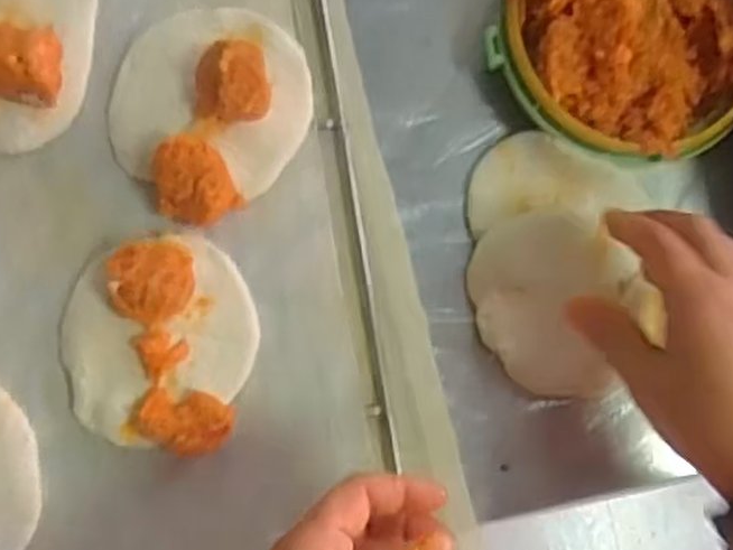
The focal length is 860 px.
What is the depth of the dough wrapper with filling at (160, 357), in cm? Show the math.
Edges: (165, 230), (167, 453)
Actual size ≈ 10.5 cm
Size in the image = √((167 - 165)² + (453 - 230)²) = 223 px
Distance from the camera = focal length × actual size / size in the image = 860 × 10.5 / 223 = 40.5 cm
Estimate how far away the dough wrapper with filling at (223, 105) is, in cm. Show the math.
Edges: (210, 9), (210, 228)
Actual size ≈ 10.3 cm
Size in the image = 228 - 9 = 219 px
Distance from the camera = focal length × actual size / size in the image = 860 × 10.3 / 219 = 40.4 cm
